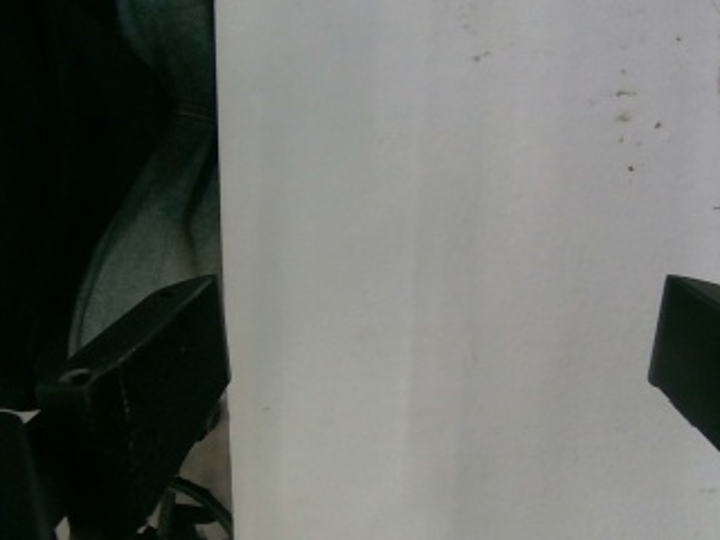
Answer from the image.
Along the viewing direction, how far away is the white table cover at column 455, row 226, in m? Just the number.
0.219
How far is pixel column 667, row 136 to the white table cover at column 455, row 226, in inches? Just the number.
3.9
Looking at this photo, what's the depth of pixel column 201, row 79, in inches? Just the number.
14.7
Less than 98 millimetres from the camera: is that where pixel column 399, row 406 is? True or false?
False.
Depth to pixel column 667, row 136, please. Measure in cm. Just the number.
20.1
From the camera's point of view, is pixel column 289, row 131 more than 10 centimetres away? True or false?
True.
